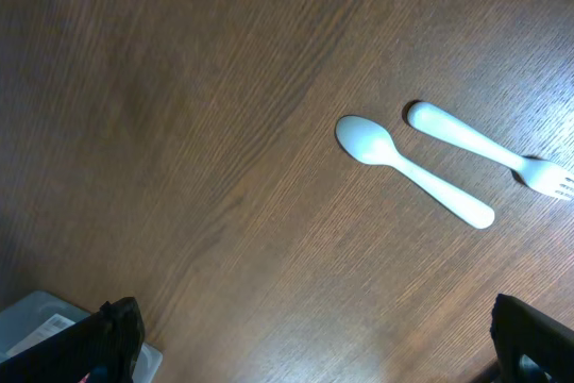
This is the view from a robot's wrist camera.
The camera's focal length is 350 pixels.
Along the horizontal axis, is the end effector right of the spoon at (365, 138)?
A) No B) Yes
A)
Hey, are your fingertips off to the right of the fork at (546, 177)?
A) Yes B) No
B)
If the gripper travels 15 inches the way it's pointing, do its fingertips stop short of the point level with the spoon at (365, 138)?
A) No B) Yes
A)
